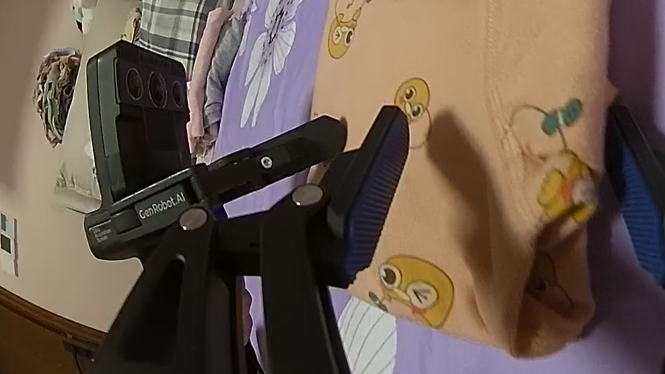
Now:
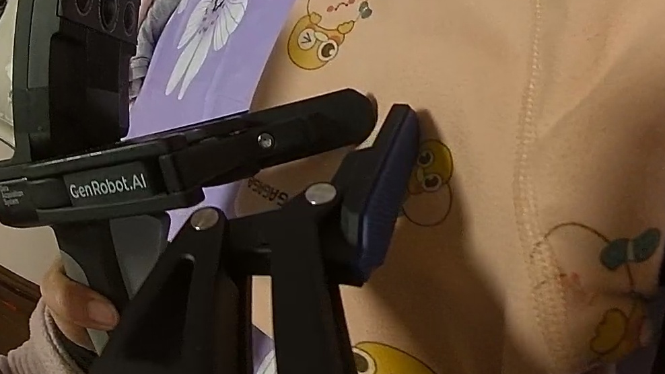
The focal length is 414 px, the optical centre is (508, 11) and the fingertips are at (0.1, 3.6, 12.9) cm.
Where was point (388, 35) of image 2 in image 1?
[387, 11]
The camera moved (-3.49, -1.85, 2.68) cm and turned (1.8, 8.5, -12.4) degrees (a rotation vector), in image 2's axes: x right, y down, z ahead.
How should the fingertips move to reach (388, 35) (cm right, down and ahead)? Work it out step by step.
Same point in image 1: (387, 11)
Lens distortion: small
Without the rotation = (387, 11) rotated by (-1.8, -8.5, 12.4) degrees = (319, -10)
Shift in x = 319 - 388 = -69 px
Pixels from centre = 319 - 508 = -189 px
Depth = (focal length × move right - pixels from centre × move ahead) / shift = (414 × (-3.49) - (-189) × 2.68) / (-69) = (-1444.86 - (-506.52)) / (-69) = -938.34 / (-69) = 13.6 cm
Right of the camera = (x - centre x) × depth / focal length = (388 - 508) × 13.6 / 414 = -3.9 cm
Down from the camera = (y - centre y) × depth / focal length = (35 - 11) × 13.6 / 414 = 0.8 cm
From the fingertips = (right, down, depth) - fingertips = (-3.9, 0.8, 13.6) - (0.1, 3.6, 12.9) = (-4.0, -2.8, 0.7) cm
Would the fingertips close on that exact spot? no
